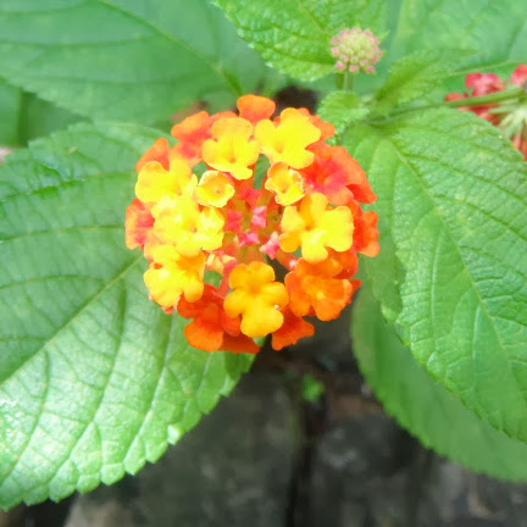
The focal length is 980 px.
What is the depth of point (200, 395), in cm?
15.2
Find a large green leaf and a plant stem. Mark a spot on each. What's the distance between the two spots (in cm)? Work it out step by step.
Large green leaf: at (472, 267), depth ≈ 14.0 cm
Plant stem: at (458, 103), depth ≈ 15.8 cm
Difference across the image ≈ 2.7 cm
Depth difference = 15.8 − 14.0 = 1.8 cm
Straight-line distance = √(difference across the image² + depth difference²) = √(2.7² + 1.8²) = 3.2 cm
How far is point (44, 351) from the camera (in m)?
0.15
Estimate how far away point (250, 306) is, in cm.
12.9
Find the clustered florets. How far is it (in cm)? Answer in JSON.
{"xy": [250, 225], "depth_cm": 13.9}
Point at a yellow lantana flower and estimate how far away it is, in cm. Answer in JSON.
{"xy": [256, 299], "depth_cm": 13.0}
